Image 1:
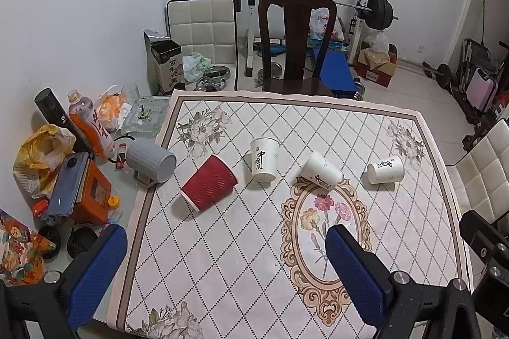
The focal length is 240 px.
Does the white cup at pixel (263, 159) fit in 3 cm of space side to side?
no
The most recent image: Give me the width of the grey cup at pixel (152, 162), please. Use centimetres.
12 cm
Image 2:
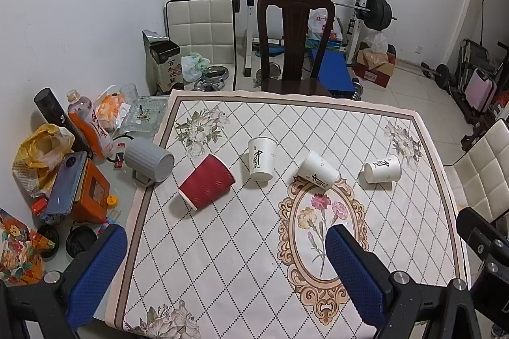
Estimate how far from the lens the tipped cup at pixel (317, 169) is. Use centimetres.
51 cm
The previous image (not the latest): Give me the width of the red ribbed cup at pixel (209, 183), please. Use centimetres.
11 cm
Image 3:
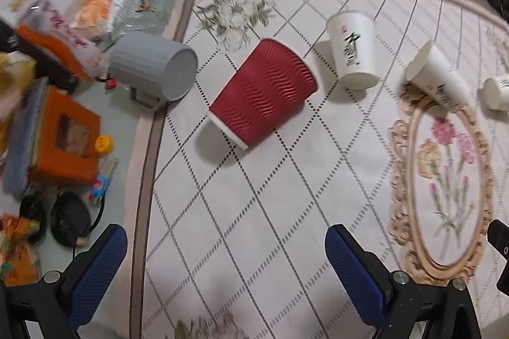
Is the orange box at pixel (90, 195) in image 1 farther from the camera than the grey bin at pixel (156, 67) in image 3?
yes
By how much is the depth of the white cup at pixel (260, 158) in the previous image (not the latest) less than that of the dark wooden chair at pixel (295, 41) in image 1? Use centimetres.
61 cm
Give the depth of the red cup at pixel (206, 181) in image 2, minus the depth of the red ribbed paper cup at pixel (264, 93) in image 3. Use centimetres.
26 cm
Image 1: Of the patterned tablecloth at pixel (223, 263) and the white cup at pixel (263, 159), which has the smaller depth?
the patterned tablecloth
